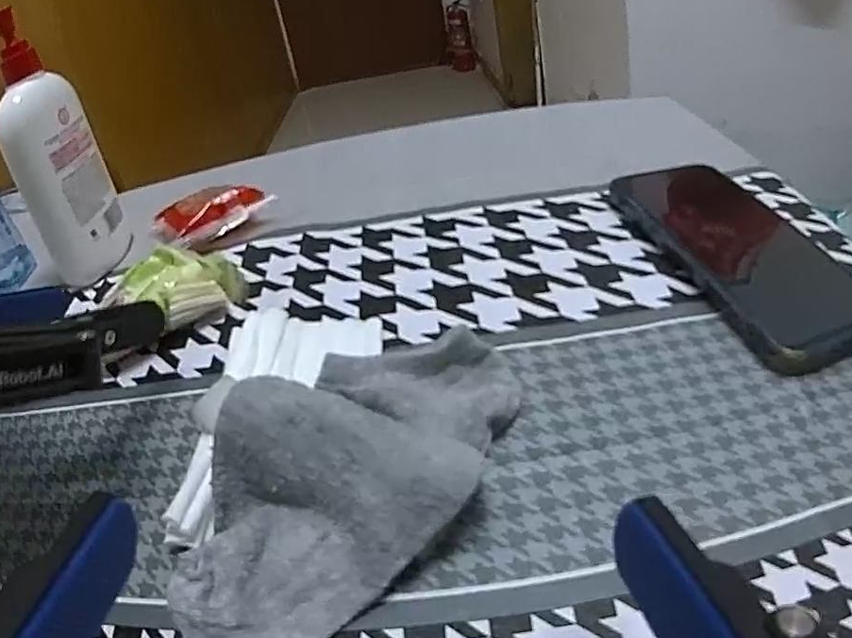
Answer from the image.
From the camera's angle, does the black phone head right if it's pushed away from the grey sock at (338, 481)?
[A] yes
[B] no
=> A
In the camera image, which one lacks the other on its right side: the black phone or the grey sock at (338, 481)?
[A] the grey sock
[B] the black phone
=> B
